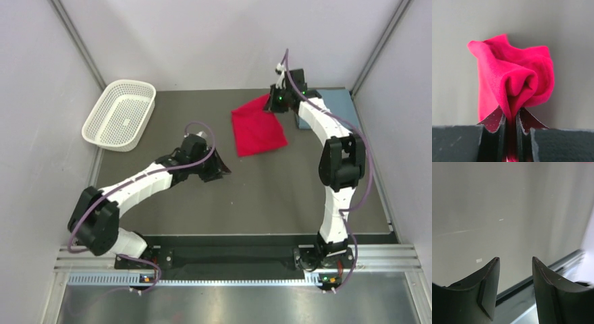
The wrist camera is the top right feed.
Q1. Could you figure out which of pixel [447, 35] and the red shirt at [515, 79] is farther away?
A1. pixel [447, 35]

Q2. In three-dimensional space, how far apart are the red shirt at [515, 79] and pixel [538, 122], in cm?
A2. about 4.2 centimeters

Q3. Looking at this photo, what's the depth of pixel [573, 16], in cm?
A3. about 23.6 centimeters

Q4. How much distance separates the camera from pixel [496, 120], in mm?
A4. about 84 millimeters

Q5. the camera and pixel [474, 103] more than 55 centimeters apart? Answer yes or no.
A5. no

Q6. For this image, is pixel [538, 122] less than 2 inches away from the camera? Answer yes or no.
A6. no

